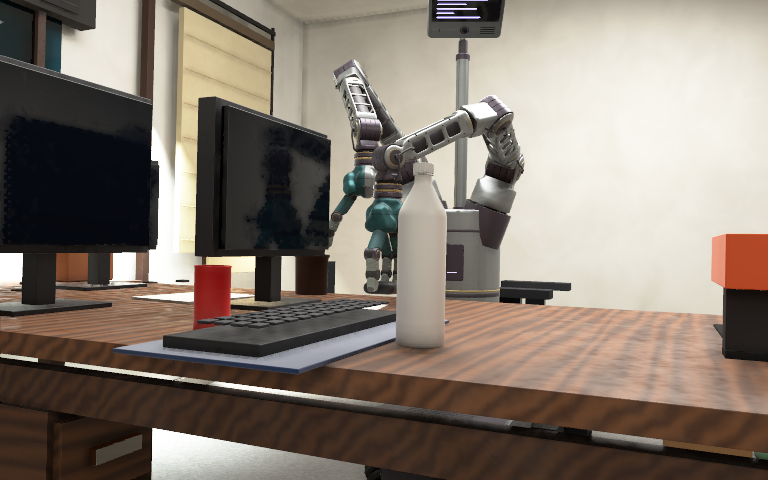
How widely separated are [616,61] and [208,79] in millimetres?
2636

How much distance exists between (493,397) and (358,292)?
4161mm

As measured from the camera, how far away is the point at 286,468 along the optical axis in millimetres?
2580

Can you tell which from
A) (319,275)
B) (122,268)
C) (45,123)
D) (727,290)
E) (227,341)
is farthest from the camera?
(122,268)

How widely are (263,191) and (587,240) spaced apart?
3152 millimetres

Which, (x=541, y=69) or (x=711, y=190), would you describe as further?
(x=541, y=69)

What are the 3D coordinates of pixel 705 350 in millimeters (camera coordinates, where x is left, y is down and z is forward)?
(-537, 185, 1056)

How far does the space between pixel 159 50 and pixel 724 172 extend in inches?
137.31

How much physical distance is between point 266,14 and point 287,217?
3460mm

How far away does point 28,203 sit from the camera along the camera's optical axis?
137.7 centimetres

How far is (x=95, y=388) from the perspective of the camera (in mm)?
1055

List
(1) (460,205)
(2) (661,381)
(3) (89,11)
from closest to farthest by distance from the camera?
(2) (661,381) < (1) (460,205) < (3) (89,11)

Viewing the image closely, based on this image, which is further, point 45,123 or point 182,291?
point 182,291

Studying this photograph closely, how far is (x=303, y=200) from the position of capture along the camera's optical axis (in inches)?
67.87

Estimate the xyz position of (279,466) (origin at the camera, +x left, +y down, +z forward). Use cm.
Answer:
(43.0, 93.3, 260.2)

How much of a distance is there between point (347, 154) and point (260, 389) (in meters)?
1.953

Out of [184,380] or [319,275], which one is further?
[184,380]

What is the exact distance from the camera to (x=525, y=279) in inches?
172.75

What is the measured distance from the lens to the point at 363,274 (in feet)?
16.025

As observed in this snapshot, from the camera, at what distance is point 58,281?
2.375m

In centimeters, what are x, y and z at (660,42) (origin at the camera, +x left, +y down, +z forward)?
(-178.0, -127.2, 406.9)

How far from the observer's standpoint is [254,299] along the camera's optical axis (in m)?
1.643

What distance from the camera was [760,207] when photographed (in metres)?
3.831
